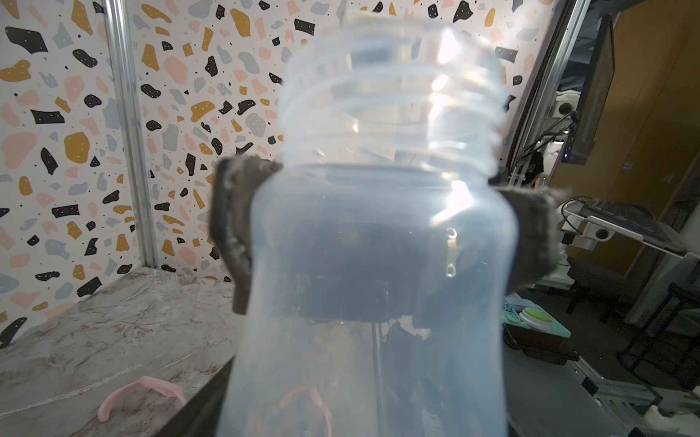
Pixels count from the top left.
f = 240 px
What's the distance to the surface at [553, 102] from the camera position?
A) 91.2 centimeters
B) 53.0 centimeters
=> B
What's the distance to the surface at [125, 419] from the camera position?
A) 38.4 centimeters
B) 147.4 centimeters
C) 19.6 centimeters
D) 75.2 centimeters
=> A
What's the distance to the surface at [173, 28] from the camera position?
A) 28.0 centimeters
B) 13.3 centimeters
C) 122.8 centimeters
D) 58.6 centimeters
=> D
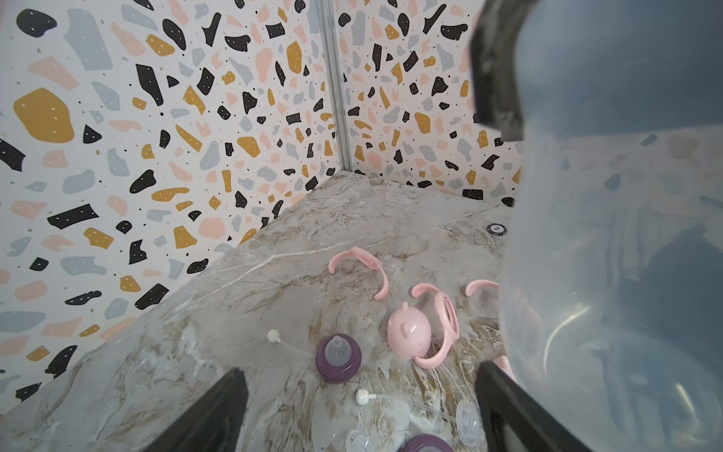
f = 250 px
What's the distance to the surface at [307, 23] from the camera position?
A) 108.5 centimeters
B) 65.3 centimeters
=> B
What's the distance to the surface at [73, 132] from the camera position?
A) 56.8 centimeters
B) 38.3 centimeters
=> B
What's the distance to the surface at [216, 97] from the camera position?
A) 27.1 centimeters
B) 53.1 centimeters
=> B
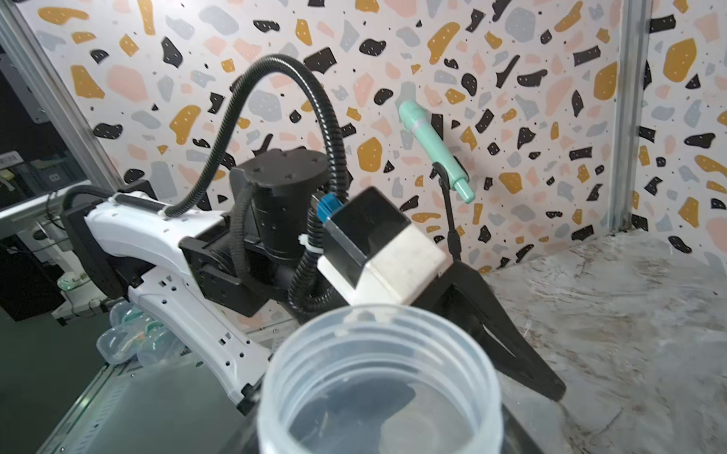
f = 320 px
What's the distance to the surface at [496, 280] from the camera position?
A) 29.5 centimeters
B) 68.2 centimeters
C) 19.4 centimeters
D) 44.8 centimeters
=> B
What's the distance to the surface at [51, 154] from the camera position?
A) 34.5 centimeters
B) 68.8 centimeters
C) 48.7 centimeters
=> B
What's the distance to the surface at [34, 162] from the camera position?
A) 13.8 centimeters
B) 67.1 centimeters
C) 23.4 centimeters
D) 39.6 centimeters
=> B
